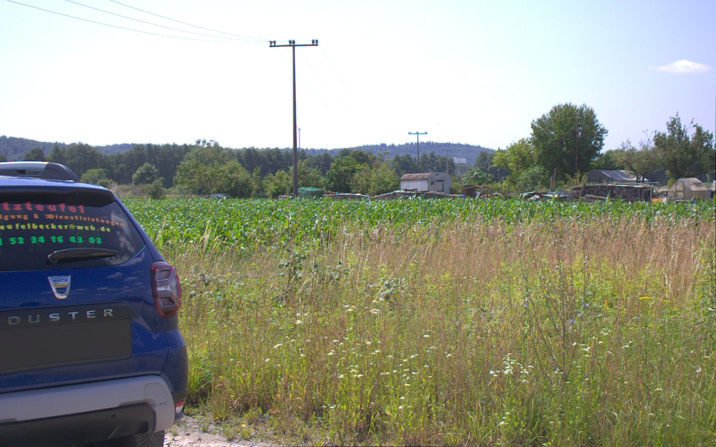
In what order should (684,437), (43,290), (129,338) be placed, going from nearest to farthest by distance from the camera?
1. (43,290)
2. (129,338)
3. (684,437)

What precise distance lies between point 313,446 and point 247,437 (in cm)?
51

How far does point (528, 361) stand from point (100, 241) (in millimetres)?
2837

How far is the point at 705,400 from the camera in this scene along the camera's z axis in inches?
273

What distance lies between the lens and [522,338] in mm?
7903

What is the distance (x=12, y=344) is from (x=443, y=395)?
3.26 m

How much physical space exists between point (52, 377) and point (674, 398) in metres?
3.25

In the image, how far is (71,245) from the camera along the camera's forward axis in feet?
21.6

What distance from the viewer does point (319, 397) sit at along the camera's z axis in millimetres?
8550

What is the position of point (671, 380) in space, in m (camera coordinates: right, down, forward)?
(1.91, 0.97, 7.73)

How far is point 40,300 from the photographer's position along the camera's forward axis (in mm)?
5465

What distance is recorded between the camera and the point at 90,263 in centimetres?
551

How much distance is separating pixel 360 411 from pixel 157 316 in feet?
7.86

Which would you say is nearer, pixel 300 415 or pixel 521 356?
pixel 521 356

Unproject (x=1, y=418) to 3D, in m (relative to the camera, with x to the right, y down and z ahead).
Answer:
(-1.46, 0.81, 5.26)

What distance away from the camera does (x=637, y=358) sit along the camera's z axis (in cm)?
831

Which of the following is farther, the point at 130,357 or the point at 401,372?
the point at 401,372

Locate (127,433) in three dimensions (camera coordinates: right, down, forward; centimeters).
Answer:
(-99, 92, 554)

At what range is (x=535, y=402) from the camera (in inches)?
290

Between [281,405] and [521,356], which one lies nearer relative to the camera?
[521,356]

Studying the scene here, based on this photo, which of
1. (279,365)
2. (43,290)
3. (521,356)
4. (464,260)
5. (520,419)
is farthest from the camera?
(464,260)

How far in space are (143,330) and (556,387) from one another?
104 inches

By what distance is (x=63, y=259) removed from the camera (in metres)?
5.53
